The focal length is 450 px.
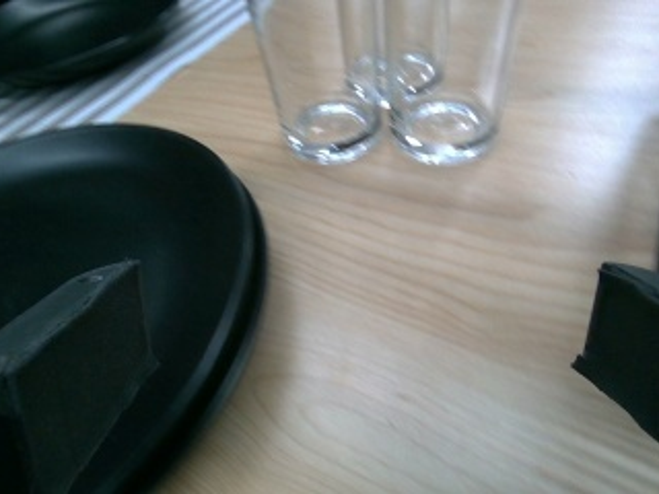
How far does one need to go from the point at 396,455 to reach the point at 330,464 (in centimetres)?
2.2

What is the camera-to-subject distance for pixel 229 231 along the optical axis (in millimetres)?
173

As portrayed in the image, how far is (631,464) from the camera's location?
134mm

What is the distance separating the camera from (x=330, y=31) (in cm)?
19.2

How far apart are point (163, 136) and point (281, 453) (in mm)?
157

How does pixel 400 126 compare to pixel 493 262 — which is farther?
pixel 400 126

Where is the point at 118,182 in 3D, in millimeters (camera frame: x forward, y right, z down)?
(228, -108, -33)

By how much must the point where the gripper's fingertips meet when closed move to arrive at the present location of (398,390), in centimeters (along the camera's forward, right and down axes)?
(4.6, 1.6, 4.4)

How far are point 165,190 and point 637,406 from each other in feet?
0.65

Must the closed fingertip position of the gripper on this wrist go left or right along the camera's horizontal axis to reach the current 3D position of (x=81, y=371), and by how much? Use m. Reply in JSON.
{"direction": "left", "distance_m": 0.045}

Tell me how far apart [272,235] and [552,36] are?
24.5 cm

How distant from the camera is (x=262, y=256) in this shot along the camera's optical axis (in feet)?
0.55

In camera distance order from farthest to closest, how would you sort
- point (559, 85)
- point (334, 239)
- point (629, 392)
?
point (559, 85)
point (334, 239)
point (629, 392)

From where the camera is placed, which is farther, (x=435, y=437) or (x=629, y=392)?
(x=435, y=437)

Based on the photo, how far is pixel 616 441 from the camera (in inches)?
5.45

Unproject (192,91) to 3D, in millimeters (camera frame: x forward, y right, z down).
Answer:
(324, -99, -113)

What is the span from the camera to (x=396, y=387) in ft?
0.52

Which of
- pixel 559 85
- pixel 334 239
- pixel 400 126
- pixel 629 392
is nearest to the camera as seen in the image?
pixel 629 392

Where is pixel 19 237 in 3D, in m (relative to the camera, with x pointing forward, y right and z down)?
(0.220, -0.154, -0.005)

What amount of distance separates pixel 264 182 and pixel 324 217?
4.6 cm

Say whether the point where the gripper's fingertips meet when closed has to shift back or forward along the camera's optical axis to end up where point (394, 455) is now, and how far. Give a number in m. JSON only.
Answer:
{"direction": "forward", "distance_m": 0.032}

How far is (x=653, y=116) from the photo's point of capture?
23.6 cm

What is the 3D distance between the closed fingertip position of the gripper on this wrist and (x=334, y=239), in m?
0.10

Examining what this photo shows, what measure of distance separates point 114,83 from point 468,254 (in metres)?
0.31

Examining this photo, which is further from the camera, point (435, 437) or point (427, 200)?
point (427, 200)

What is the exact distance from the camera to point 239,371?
0.474 ft

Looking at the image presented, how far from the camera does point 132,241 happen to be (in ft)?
0.68
